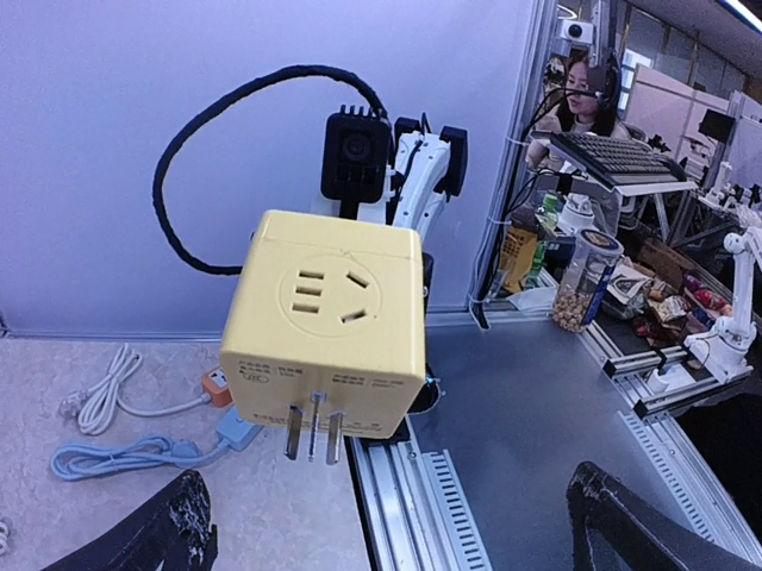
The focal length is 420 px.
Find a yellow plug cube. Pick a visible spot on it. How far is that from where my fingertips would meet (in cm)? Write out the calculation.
Where the fingertips would meet: pixel (387, 494), depth ≈ 9.4 cm
Yellow plug cube: pixel (326, 315), depth ≈ 12.1 cm
Forward = object depth - fingertip depth = 12.1 - 9.4 = 2.7 cm
Right of the fingertips ≈ -1.7 cm
Down from the fingertips ≈ -4.2 cm
Straight-line distance = √(forward² + right² + down²) = √(2.7² + (-1.7)² + (-4.2)²) = 5.3 cm
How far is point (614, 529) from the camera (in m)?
0.069
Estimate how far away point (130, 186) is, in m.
0.582
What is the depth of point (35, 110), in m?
0.468
